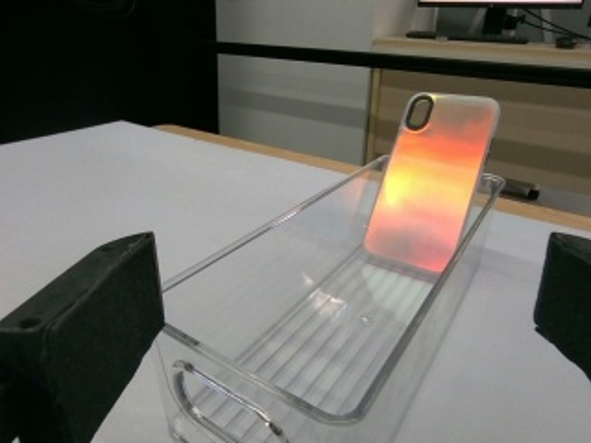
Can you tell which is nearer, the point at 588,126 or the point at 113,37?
the point at 588,126

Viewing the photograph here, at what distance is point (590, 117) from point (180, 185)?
126.8 cm

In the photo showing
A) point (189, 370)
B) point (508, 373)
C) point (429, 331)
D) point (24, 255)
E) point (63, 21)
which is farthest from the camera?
point (63, 21)

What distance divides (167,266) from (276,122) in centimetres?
157.9

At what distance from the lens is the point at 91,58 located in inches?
54.39

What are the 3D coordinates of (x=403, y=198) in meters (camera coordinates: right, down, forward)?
(0.087, -0.019, 0.319)

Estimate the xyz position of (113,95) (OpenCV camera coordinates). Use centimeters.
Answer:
(-65.9, -46.0, 147.7)

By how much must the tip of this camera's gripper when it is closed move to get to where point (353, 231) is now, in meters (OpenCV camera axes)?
(0.034, 0.002, 0.212)

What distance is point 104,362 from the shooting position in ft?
0.237

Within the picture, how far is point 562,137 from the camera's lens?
1230mm

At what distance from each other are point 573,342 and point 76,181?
1.650 ft

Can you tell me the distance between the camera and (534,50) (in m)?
1.179

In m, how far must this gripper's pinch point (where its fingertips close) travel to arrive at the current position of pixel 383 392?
0.052

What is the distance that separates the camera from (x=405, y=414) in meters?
0.194

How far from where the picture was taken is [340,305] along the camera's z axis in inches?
10.68

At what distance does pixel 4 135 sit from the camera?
1.205 meters

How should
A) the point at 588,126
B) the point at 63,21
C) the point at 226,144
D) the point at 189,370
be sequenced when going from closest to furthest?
1. the point at 189,370
2. the point at 226,144
3. the point at 588,126
4. the point at 63,21

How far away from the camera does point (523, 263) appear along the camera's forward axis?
0.325 meters

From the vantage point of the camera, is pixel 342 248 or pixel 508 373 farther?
pixel 342 248

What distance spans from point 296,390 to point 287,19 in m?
1.623

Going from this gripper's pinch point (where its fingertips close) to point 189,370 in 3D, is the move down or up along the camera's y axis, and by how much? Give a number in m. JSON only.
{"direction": "down", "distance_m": 0.047}

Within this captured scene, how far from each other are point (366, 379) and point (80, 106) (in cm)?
148.0

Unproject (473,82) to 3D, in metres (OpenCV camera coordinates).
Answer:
(0.597, -0.466, 1.311)

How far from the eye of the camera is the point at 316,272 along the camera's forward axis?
0.950 feet

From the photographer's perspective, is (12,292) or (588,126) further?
(588,126)

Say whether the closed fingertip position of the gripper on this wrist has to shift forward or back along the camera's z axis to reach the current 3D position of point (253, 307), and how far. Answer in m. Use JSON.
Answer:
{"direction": "forward", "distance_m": 0.122}

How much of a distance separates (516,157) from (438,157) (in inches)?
47.84
